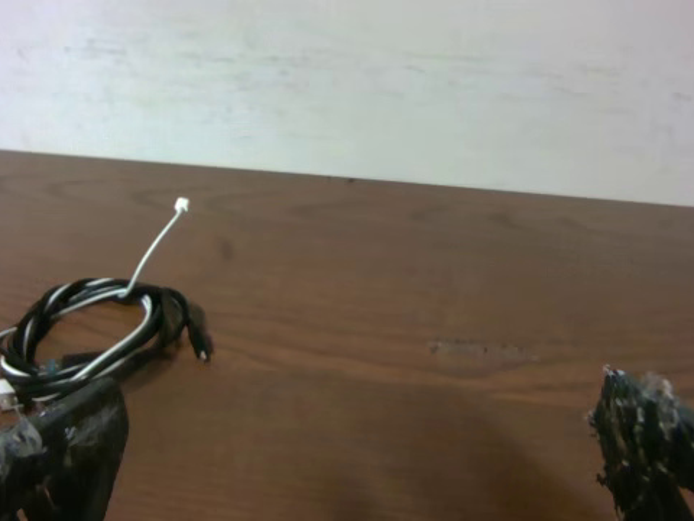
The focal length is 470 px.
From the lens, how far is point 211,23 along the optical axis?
53.1 centimetres

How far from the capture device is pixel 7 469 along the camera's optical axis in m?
0.062

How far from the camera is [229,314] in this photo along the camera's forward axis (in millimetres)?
374

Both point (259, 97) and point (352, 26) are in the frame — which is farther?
point (259, 97)

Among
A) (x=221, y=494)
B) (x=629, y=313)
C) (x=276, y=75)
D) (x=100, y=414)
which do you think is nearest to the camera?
(x=100, y=414)

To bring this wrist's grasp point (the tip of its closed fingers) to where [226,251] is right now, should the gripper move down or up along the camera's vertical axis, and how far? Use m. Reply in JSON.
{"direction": "up", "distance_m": 0.044}

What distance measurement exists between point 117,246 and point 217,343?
185 mm

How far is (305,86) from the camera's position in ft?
1.812

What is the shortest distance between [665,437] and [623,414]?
0.011m

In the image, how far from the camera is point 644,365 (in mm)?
334

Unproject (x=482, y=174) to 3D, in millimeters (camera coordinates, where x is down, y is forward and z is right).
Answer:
(-107, 579, 168)

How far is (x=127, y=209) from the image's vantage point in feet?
1.711

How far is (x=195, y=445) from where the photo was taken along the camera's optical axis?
0.903ft

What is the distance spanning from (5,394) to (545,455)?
32.4cm

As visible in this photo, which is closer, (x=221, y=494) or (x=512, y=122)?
(x=221, y=494)

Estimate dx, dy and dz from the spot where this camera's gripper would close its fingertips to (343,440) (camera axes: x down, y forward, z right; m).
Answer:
(0.073, 0.185, -0.003)

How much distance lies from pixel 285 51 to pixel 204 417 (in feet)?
1.365

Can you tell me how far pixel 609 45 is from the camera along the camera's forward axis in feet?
1.609

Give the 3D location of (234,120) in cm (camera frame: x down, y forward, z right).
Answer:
(-17.4, 58.6, -14.0)

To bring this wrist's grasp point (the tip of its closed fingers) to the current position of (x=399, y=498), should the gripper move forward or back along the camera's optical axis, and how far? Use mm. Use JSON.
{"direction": "forward", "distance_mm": 155}

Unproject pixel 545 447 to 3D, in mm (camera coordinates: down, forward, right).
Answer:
(111, 277, 118)

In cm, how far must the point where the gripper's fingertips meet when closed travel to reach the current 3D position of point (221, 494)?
19.2

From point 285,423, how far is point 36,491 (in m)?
0.231

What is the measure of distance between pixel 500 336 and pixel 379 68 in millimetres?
336

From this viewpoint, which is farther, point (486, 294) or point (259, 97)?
point (259, 97)

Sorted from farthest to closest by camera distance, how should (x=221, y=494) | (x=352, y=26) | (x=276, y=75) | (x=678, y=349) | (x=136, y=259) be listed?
(x=276, y=75)
(x=352, y=26)
(x=136, y=259)
(x=678, y=349)
(x=221, y=494)

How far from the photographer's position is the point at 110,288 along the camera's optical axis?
0.377 meters
